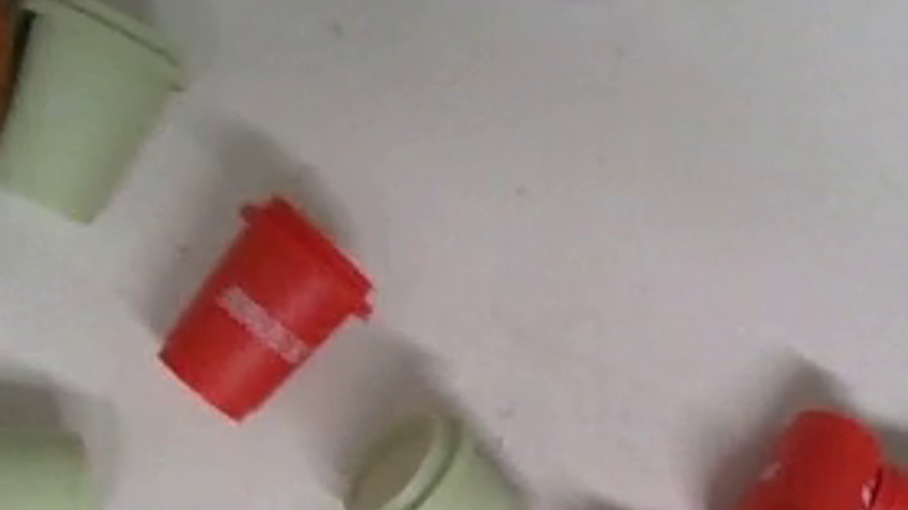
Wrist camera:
<question>If the robot grabbed at the view's centre and missed the paper cup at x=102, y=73, on which side of the paper cup did that attempt land, left or right?</question>
<answer>right</answer>
<question>From the point of view of a person staring straight into this camera, is the paper cup toward their right or left?</question>
<answer>right</answer>
